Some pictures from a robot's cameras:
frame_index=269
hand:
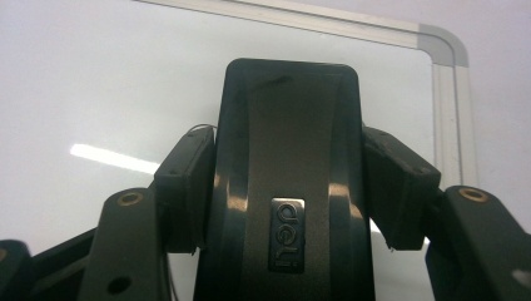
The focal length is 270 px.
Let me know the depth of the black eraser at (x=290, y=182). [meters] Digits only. 0.079
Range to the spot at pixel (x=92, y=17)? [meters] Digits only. 0.154
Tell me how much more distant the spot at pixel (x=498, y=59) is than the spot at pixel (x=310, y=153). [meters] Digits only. 0.075
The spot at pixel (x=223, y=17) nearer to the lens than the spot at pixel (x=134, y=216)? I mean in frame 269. no
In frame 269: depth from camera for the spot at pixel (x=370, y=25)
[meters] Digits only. 0.152
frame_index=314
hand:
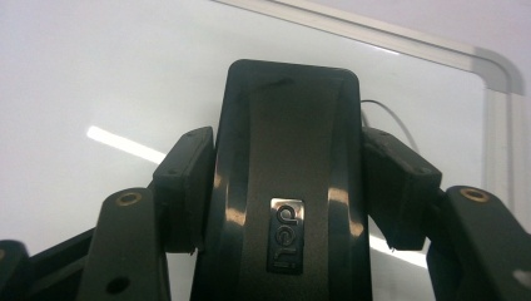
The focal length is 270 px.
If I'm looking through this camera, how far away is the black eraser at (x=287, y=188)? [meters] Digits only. 0.078
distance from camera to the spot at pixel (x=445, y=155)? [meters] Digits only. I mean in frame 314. 0.126
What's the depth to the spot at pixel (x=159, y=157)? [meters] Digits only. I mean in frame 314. 0.122
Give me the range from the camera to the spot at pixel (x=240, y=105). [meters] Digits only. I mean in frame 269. 0.089
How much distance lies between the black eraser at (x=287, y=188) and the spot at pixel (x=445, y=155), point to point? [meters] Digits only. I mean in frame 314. 0.092
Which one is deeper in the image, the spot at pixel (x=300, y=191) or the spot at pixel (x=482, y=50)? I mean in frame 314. spot at pixel (x=482, y=50)
